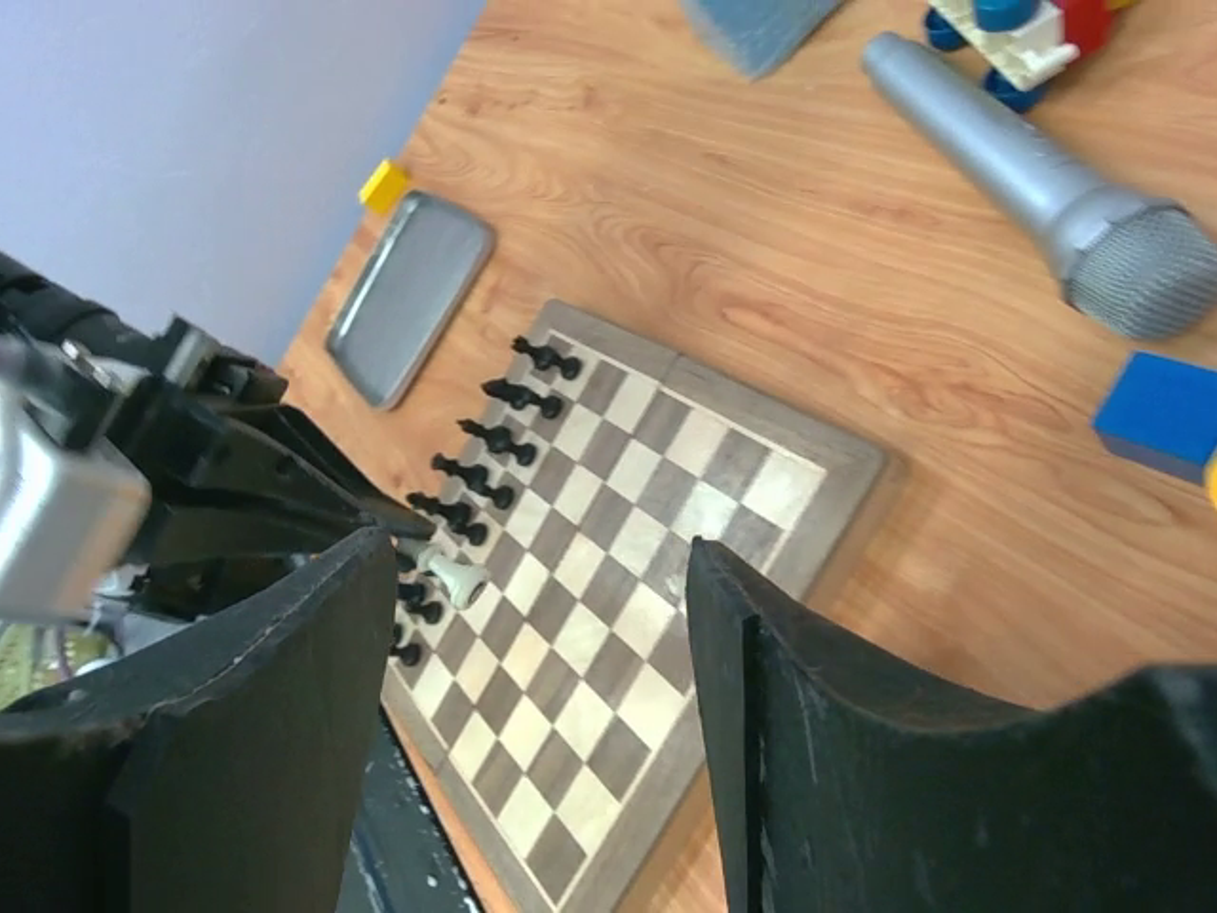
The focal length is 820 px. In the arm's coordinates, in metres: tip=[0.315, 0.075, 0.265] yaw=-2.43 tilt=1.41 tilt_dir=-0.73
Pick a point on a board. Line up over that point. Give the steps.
Board: at (540, 704)
Going straight down, the gripper lands at: (976, 726)
Gap right in the picture ≈ -0.216 m
Gap up in the picture ≈ 0.033 m
Picture right, in the arm's axes = (cos(yaw), sin(yaw)) = (cos(-2.43), sin(-2.43)) = (-0.757, -0.653)
Picture up, in the arm's axes = (-sin(yaw), cos(yaw)) = (0.653, -0.757)
Move = gap right × picture right + gap up × picture up = -0.216 × (-0.757, -0.653) + 0.033 × (0.653, -0.757) = (0.185, 0.116) m
Target = tip + move = (0.315, 0.075) + (0.185, 0.116) = (0.500, 0.191) m
Length of the move = √(0.185² + 0.116²) = 0.218 m
Already lined up (within 0.02 m)? 0.218 ≥ 0.02, so no
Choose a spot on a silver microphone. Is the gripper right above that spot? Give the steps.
Silver microphone: at (1134, 261)
Going straight down, the gripper lands at: (976, 726)
Gap right in the picture ≈ 0.103 m
Gap up in the picture ≈ 0.144 m
Picture right, in the arm's axes = (cos(yaw), sin(yaw)) = (cos(-2.43), sin(-2.43)) = (-0.757, -0.653)
Picture up, in the arm's axes = (-sin(yaw), cos(yaw)) = (0.653, -0.757)
Move = gap right × picture right + gap up × picture up = 0.103 × (-0.757, -0.653) + 0.144 × (0.653, -0.757) = (0.016, -0.176) m
Target = tip + move = (0.315, 0.075) + (0.016, -0.176) = (0.331, -0.101) m
Length of the move = √(0.016² + (-0.176)²) = 0.177 m
Lined up (within 0.02 m)? 0.177 ≥ 0.02, so no
